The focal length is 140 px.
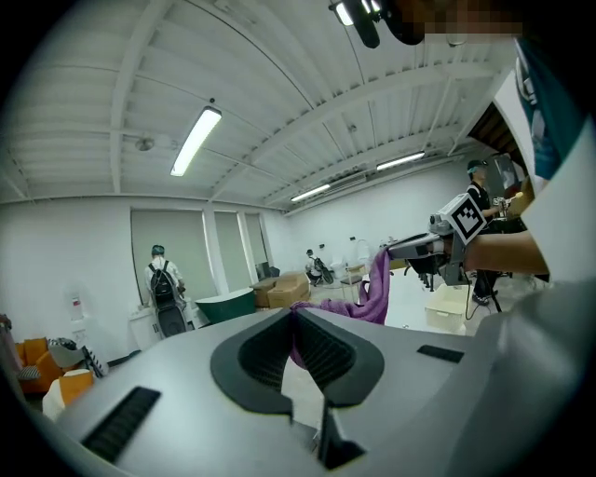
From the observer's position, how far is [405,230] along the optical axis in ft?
12.332

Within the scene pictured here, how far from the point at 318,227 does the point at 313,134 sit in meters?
3.589

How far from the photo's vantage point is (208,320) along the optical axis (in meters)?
2.344

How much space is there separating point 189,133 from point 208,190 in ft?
6.773

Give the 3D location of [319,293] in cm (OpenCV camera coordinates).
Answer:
(61.8, 141.1, 338.8)

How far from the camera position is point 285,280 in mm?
3131

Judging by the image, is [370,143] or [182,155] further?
[370,143]

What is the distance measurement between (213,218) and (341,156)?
3.399 metres

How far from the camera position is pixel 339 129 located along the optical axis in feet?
6.513

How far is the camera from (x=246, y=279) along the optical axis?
12.231ft

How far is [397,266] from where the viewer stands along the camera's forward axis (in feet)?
10.950

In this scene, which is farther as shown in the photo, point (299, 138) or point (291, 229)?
point (291, 229)

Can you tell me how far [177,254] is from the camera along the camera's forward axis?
2434 mm

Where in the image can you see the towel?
(378, 285)

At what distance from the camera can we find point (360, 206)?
444.6cm

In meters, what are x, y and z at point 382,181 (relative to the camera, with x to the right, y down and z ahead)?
(2.602, -1.713, 3.658)

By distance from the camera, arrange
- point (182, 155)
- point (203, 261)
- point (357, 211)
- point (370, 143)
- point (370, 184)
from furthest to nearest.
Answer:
point (357, 211) > point (370, 184) > point (203, 261) > point (370, 143) > point (182, 155)

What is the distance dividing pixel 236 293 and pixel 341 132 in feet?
12.556
